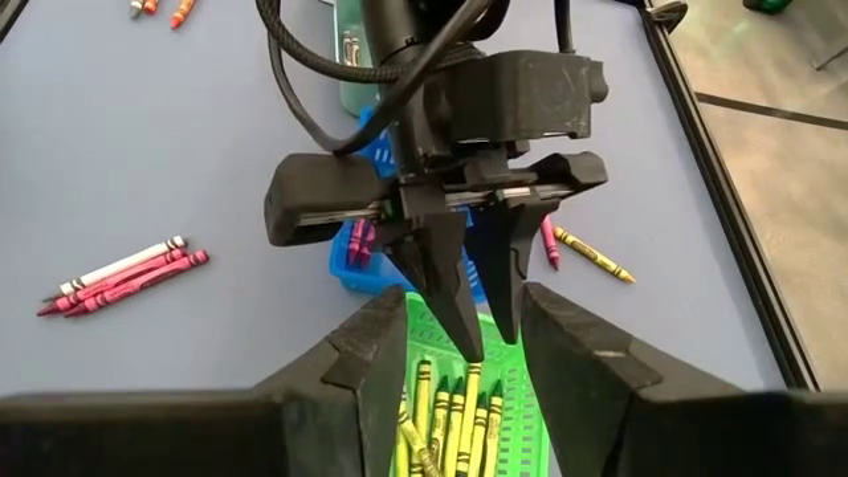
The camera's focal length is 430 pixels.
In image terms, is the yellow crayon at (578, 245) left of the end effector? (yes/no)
no
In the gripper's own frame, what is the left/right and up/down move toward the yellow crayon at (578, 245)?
right by 0.138m, down by 0.096m
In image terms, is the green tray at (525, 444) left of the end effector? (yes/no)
no
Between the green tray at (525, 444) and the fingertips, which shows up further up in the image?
the fingertips
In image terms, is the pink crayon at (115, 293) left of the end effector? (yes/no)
yes
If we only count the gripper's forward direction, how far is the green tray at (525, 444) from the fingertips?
about 0.117m
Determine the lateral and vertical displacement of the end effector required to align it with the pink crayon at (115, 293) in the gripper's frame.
left by 0.217m, down by 0.081m
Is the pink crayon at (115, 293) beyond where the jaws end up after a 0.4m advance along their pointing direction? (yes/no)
no
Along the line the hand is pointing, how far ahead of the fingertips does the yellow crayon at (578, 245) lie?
about 0.285m
